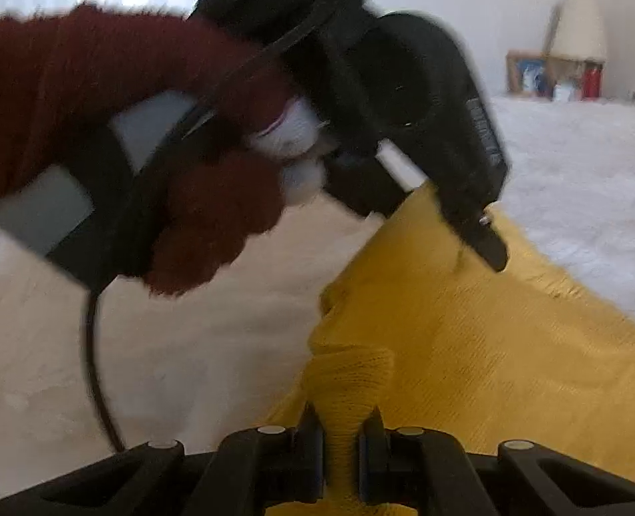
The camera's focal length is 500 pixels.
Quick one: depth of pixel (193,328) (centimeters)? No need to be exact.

28cm

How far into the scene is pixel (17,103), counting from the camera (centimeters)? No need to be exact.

12cm

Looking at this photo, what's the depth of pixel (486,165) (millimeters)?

169mm

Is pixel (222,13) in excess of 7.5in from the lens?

No

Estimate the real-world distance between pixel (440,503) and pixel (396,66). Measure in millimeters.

122mm

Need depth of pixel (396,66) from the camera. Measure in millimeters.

143mm

